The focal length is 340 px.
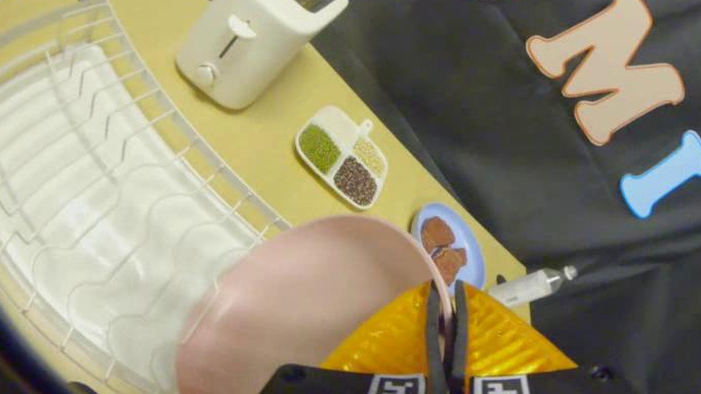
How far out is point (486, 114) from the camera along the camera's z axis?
706mm

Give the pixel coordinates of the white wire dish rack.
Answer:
[86,182]

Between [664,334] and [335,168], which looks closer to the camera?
[335,168]

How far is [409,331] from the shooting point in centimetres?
10.6

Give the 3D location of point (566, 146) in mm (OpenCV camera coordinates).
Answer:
(513, -131, 678)

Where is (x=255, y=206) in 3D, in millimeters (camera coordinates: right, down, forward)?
(-106, 14, 365)

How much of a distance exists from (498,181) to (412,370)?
80.7cm

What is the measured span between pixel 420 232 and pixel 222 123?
0.37 m

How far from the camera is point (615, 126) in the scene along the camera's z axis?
1.972 ft

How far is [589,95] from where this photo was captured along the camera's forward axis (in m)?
0.59

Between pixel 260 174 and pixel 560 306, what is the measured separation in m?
1.13

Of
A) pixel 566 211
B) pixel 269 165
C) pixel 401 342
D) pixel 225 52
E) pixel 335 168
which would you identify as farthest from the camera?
pixel 566 211

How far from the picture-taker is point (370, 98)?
0.78 m

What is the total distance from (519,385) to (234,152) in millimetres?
425

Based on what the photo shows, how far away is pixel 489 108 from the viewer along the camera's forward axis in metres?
0.70

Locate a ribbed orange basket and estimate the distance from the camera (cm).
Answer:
(394, 340), 10.1 cm

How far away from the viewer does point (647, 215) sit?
69.2 cm

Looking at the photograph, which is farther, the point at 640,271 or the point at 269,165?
the point at 640,271

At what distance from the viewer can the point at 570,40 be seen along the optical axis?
531 mm
